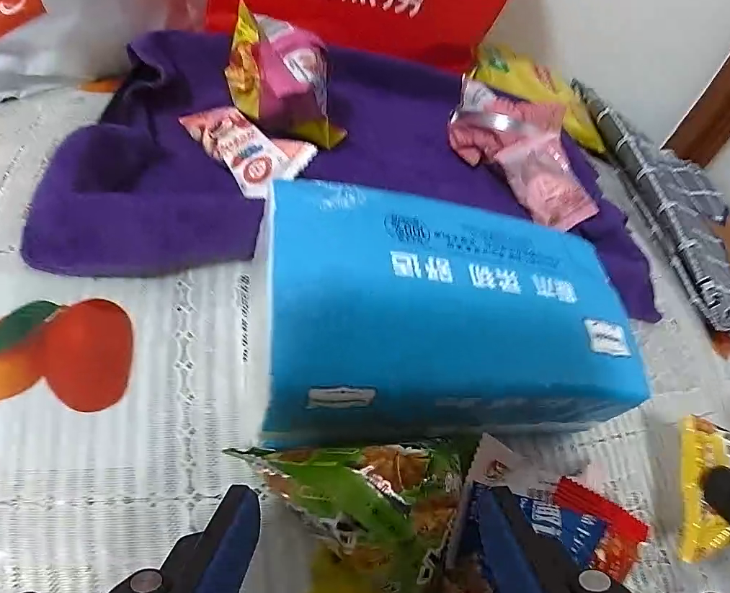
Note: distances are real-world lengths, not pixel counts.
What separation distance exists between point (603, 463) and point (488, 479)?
84 mm

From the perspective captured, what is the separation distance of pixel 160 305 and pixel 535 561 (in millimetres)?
166

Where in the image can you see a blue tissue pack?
(436, 320)

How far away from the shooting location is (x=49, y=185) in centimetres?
15.5

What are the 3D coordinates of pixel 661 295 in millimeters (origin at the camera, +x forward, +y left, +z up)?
(303, -240, 12)

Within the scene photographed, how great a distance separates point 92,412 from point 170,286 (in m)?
0.064

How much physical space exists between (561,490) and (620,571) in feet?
0.136

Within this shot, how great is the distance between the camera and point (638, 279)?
0.808ft

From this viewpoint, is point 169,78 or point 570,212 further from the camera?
point 570,212

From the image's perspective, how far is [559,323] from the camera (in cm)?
15.0

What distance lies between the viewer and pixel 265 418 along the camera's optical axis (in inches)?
4.78

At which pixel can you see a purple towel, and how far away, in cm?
(148,205), 15.8 cm

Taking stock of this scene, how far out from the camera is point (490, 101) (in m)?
0.281

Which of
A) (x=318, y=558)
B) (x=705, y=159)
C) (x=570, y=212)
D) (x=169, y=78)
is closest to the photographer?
(x=318, y=558)

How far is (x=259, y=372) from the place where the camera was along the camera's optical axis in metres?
0.129

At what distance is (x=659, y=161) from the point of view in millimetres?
483

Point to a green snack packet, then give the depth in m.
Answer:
[378,493], 0.107 m

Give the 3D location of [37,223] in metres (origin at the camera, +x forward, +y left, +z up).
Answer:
(0.156, 0.144, 0.040)

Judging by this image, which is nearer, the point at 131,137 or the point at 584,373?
the point at 584,373

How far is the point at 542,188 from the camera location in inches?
10.85
